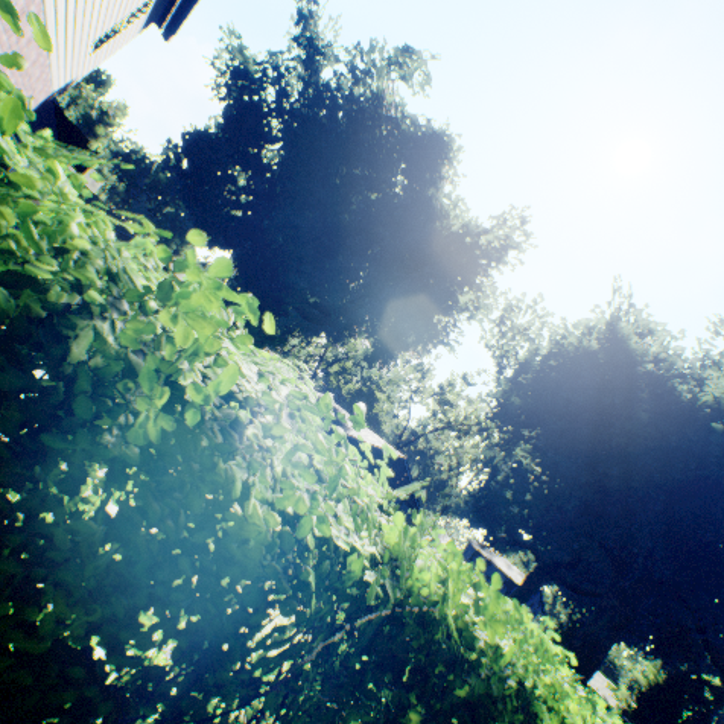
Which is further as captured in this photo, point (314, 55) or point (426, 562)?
point (314, 55)

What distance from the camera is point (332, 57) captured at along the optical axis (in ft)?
120

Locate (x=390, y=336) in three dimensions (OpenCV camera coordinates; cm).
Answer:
(248, -219, 4319)

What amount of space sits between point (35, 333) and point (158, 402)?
0.95ft

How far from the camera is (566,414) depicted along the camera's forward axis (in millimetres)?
23842

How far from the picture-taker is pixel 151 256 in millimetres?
1283

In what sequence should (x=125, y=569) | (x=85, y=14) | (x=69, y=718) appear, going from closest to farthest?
(x=125, y=569), (x=69, y=718), (x=85, y=14)

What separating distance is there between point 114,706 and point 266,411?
0.97 metres

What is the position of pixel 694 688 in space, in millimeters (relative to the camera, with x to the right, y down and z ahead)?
(35669, 35054, 51931)

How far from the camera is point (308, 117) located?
3738cm

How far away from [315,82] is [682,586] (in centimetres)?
3861

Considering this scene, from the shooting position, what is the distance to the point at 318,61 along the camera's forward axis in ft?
120

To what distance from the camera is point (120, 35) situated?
10.4 m

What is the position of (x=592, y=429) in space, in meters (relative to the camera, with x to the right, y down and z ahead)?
(10.96, 3.24, 23.23)

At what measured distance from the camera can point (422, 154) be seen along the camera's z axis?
36793mm

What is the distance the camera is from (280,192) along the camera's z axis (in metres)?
39.1

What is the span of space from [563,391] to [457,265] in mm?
11722

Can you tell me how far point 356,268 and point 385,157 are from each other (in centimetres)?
807

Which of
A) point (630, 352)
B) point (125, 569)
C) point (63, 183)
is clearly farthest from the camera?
point (630, 352)

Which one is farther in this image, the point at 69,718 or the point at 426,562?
the point at 426,562

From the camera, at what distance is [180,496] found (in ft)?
4.17

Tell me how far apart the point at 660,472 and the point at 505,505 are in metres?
41.0

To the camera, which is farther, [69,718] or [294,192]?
[294,192]
